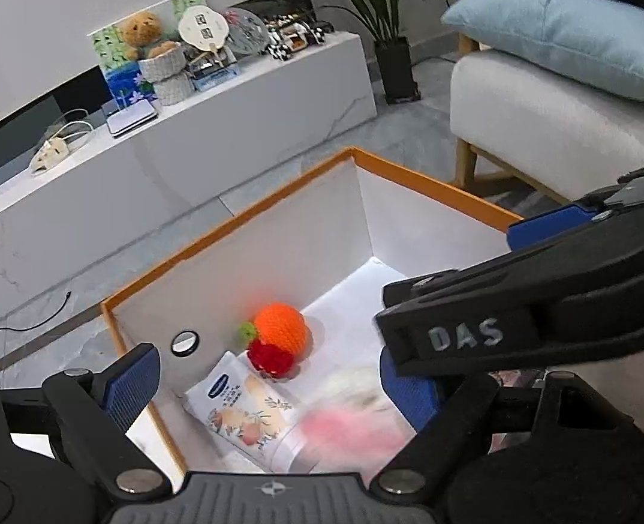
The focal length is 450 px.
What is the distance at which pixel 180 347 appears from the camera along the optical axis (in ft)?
1.01

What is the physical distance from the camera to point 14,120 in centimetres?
113.3

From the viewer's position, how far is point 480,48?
72.6cm

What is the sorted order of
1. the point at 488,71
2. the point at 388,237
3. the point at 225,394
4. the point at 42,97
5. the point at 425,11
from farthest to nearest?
the point at 425,11, the point at 42,97, the point at 488,71, the point at 388,237, the point at 225,394

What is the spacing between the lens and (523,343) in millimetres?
84

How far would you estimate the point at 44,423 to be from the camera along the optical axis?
8.1 cm

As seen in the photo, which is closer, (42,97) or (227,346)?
(227,346)

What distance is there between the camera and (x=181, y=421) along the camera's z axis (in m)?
0.27

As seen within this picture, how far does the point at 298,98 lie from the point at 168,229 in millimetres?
563

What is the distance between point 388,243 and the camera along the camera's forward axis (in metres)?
0.37

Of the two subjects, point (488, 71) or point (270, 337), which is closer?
point (270, 337)

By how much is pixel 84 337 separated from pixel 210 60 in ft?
2.89

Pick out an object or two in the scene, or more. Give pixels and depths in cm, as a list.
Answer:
- orange knitted ball (280, 329): 32.2 cm
- orange-rimmed white box (223, 233): 29.4 cm
- snack packet (247, 413): 29.6 cm

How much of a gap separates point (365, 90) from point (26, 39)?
1.11 metres

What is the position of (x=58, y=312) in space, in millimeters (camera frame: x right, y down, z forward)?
(-736, 149, 1106)

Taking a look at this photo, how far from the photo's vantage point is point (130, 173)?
1.16 m

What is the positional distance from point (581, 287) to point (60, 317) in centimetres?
128.1

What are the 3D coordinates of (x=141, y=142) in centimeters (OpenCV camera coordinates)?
(-49.1, -32.8, 113.5)
